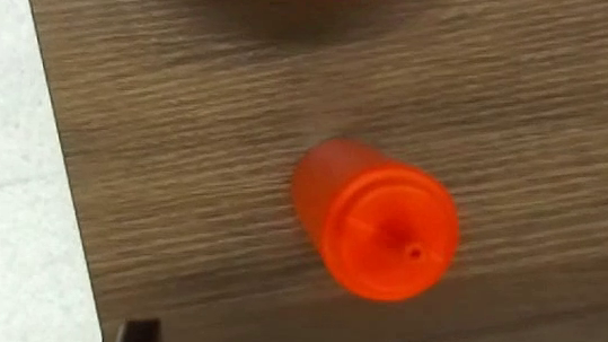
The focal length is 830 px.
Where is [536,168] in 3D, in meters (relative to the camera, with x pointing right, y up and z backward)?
(0.083, 0.000, -0.308)

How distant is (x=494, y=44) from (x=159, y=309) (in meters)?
0.15

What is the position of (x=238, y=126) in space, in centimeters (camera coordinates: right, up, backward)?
(-2.4, 1.5, -29.7)

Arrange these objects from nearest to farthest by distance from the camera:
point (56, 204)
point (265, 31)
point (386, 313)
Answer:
point (265, 31)
point (386, 313)
point (56, 204)

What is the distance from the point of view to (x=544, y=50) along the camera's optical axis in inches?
11.80

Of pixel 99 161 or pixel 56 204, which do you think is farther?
pixel 56 204

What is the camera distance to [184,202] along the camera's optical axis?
0.30 m

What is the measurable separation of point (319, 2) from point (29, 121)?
751 millimetres

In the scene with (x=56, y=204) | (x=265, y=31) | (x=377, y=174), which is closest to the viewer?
(x=377, y=174)

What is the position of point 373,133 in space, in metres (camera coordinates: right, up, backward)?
(0.025, 0.013, -0.301)

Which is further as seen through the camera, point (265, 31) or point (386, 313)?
point (386, 313)

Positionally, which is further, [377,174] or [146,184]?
[146,184]

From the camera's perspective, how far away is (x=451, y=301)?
1.035 ft

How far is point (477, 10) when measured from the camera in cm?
29.5

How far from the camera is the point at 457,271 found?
1.028 ft

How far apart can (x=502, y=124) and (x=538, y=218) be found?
0.04 meters

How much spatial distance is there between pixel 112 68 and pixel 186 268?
0.252ft

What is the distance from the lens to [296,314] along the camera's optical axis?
1.022 feet

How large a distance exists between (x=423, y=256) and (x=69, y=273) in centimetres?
86.6

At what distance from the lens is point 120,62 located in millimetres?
288

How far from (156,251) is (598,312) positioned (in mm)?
169

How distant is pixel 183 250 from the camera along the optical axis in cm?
30.3

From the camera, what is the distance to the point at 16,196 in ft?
3.21
